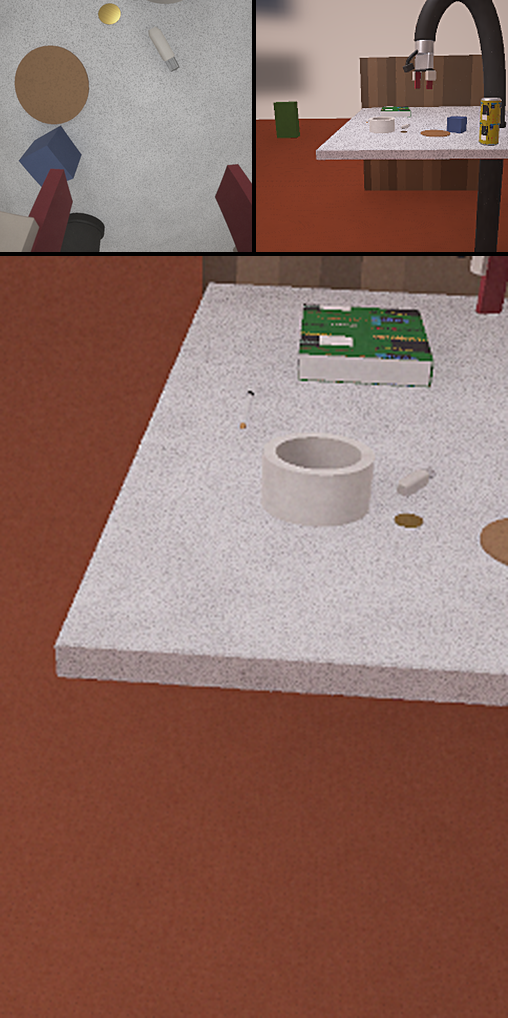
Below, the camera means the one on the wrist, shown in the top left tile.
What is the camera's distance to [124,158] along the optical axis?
267 millimetres

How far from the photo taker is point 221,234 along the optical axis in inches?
14.83

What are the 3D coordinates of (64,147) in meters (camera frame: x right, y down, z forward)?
(-0.079, 0.028, 0.229)

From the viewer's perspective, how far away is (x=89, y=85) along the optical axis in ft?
0.726

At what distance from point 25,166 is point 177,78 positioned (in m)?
0.221

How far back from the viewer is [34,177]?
218 mm

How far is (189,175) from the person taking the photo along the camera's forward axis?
0.284 meters

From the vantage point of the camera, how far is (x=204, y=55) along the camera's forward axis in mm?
204

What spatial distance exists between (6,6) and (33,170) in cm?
21.9

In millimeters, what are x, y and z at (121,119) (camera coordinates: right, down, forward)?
(-6, -9, 241)

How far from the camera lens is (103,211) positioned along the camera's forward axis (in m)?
0.320

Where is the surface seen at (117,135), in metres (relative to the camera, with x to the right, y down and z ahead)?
(-0.012, 0.013, 0.251)

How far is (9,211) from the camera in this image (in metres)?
0.337

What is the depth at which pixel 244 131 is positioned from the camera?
0.250 metres
